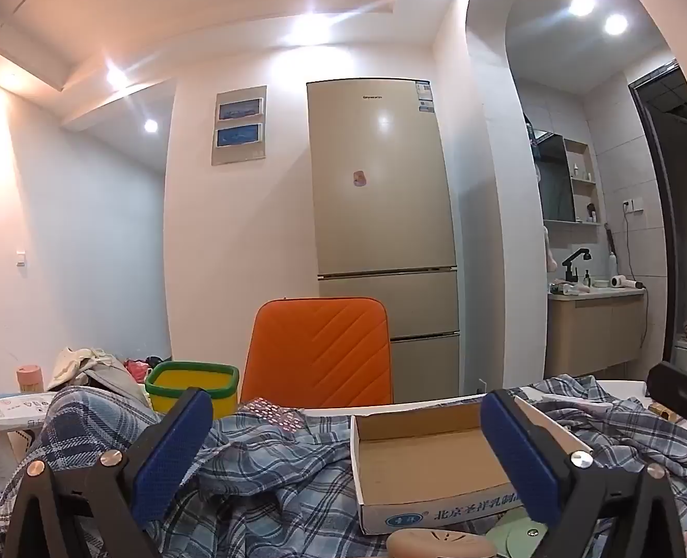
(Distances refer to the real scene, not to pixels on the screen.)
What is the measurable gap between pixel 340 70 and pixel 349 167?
998mm

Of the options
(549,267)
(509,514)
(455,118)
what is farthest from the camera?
(455,118)

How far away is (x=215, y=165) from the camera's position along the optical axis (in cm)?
164.6

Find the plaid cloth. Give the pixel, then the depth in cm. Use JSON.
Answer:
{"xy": [252, 512], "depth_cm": 23.3}

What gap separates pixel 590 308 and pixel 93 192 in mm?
3758

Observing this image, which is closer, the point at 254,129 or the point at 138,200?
the point at 254,129

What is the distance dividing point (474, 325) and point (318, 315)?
43.94 inches

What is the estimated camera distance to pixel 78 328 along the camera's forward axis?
6.572 feet

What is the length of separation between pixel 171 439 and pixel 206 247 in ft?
5.73

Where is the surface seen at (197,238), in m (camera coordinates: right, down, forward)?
(-0.820, -0.235, 1.649)

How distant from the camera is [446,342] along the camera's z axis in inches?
45.29

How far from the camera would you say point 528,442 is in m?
0.07

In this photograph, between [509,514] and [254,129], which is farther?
[254,129]

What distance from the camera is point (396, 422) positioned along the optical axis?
38.8 centimetres

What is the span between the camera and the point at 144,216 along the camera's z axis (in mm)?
2912

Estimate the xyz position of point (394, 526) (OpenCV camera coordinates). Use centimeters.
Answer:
(4.3, 20.7, 20.6)

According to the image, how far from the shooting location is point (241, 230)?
165.3 centimetres

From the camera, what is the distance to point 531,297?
1231 millimetres
